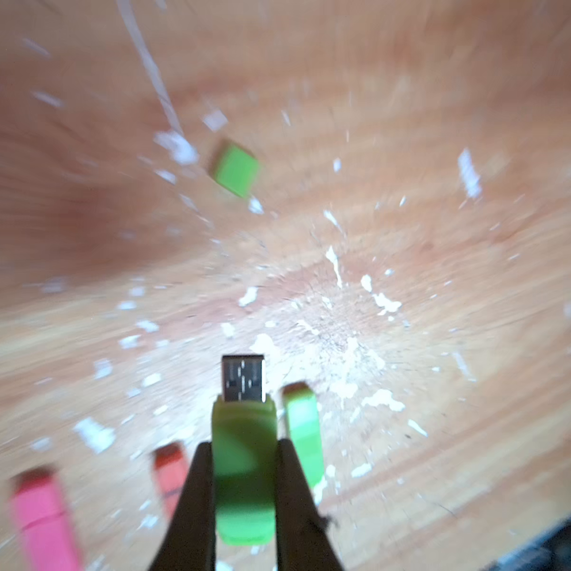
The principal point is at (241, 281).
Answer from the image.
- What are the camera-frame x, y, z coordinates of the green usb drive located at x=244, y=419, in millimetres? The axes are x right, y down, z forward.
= (-1, 36, 86)
